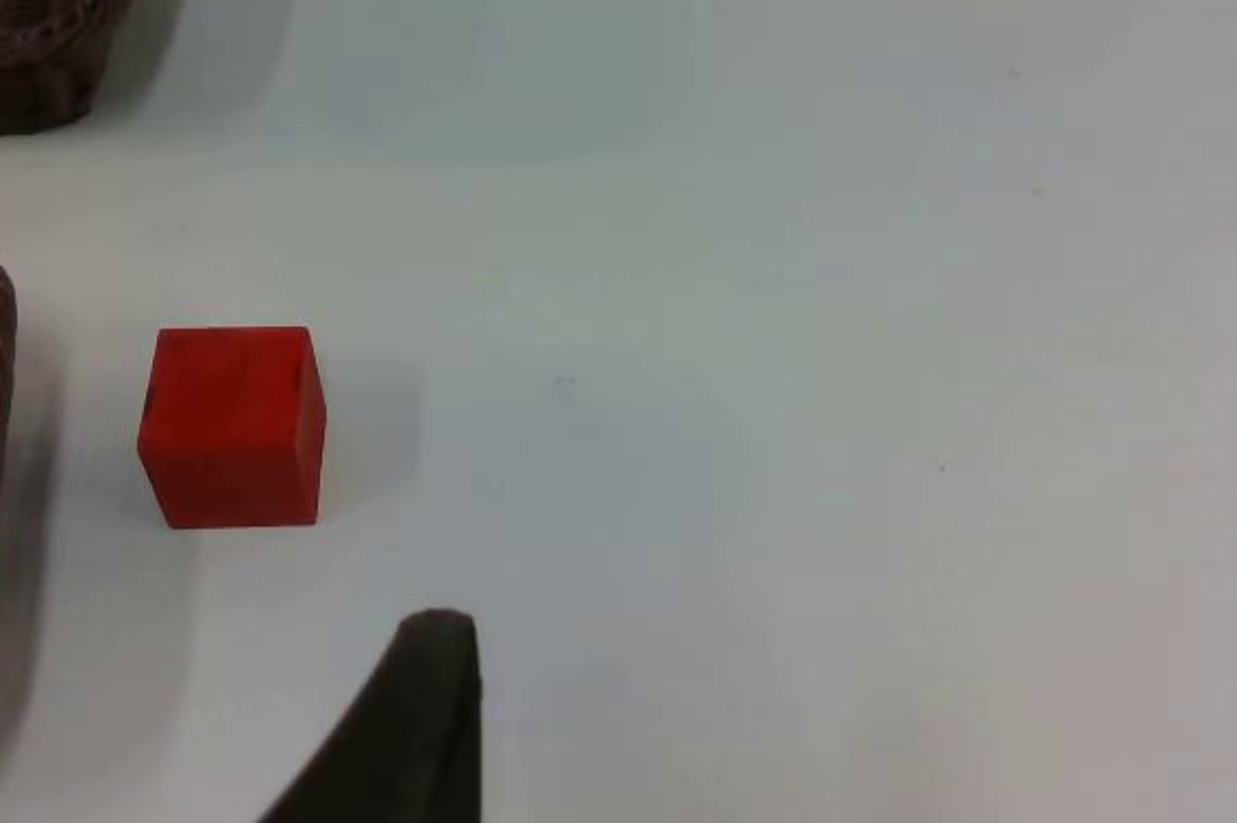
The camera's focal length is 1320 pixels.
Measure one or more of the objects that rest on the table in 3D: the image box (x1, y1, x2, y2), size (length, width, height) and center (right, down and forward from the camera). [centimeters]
- red cube: [137, 329, 327, 529]; [5.1, 4.5, 5.3]; [-12.2, 0.8, 43.1] cm

